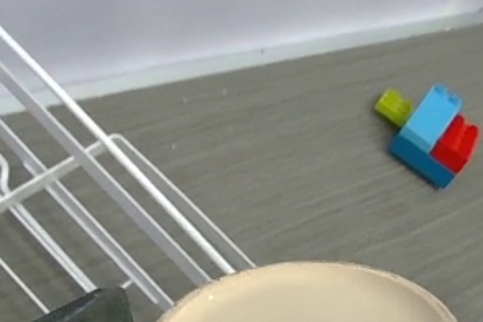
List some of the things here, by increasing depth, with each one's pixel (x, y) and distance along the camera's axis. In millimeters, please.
- red toy block: [454, 150]; 633 mm
- blue toy block: [439, 107]; 638 mm
- blue toy block: [419, 160]; 640 mm

